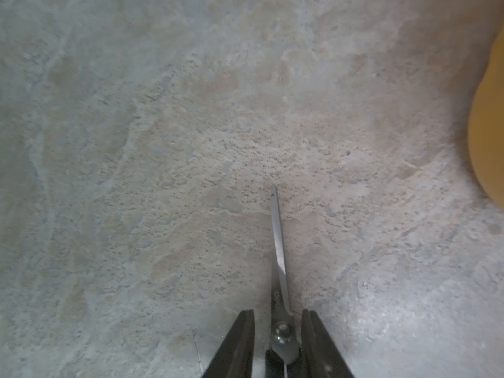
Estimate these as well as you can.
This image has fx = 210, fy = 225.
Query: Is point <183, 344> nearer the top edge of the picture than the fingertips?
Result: no
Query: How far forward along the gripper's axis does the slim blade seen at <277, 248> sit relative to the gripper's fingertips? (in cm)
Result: 1.4 cm
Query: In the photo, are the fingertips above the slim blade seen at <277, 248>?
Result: no
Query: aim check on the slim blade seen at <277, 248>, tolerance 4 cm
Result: yes
